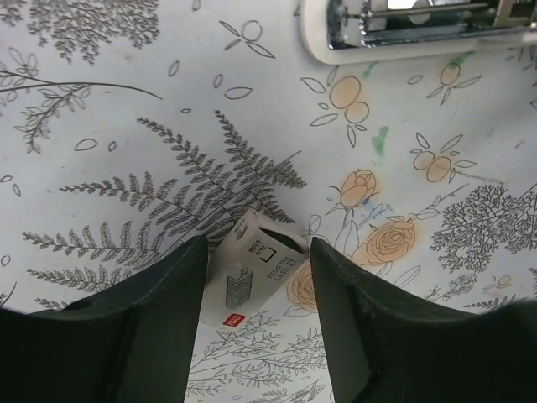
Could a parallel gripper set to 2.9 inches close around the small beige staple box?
yes

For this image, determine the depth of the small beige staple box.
approx. 5.4 inches

